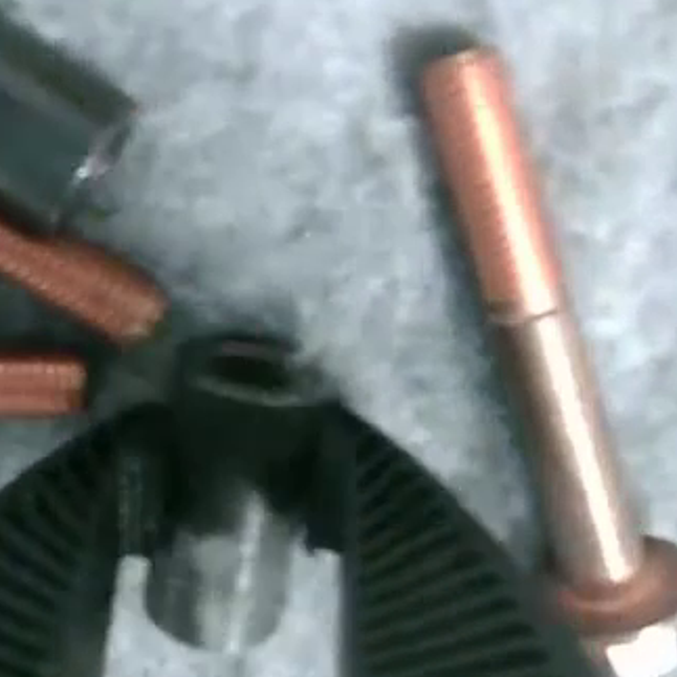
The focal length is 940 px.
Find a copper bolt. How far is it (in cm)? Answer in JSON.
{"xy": [625, 585], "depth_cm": 10.8}
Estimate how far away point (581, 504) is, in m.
0.107
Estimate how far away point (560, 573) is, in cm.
11.3
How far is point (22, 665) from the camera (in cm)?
8.2
